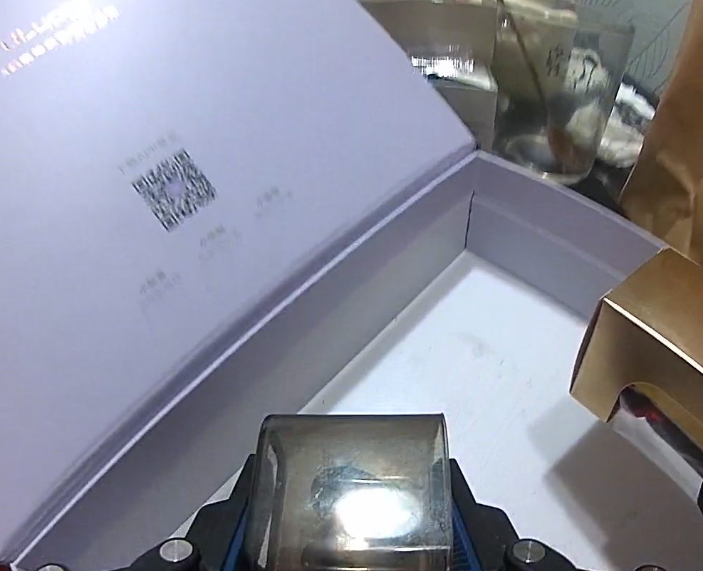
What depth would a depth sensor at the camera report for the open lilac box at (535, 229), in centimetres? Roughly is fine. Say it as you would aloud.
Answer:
Seventeen centimetres.
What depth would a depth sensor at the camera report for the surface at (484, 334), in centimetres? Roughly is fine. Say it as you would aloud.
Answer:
Eighteen centimetres.
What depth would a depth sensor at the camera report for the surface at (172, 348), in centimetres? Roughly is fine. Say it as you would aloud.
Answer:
Eleven centimetres.
